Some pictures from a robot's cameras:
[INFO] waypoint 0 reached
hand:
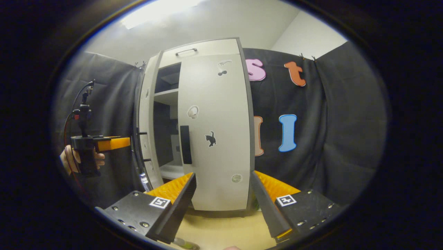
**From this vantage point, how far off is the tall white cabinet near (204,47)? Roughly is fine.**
41 cm

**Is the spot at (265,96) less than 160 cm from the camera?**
Yes

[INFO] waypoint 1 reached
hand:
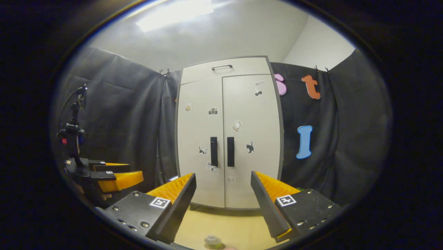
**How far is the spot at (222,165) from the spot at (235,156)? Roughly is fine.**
8 cm

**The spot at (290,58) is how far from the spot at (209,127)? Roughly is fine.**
232 cm

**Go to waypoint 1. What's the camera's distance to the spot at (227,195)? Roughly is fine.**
46 cm

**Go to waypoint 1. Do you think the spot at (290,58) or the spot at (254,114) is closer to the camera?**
The spot at (254,114)

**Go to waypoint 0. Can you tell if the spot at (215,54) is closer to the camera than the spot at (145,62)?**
Yes

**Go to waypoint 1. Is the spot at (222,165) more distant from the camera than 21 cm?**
Yes

